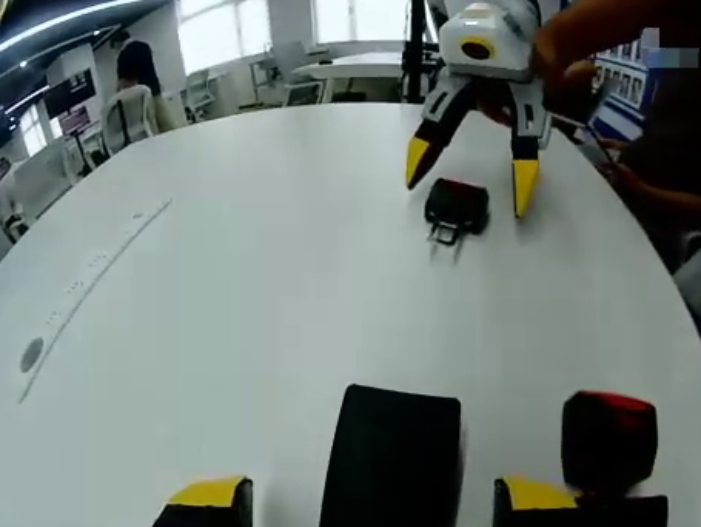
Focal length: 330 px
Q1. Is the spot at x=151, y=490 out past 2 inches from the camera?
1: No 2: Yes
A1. 2

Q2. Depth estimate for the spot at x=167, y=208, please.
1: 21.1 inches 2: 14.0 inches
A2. 2

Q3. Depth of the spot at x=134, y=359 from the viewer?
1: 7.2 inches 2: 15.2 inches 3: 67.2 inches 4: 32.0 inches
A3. 1

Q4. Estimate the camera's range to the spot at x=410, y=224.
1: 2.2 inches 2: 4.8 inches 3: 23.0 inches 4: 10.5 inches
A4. 4

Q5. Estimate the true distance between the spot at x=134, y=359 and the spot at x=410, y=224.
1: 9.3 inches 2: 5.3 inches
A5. 1

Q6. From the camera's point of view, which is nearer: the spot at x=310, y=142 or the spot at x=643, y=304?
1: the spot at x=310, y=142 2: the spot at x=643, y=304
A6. 2

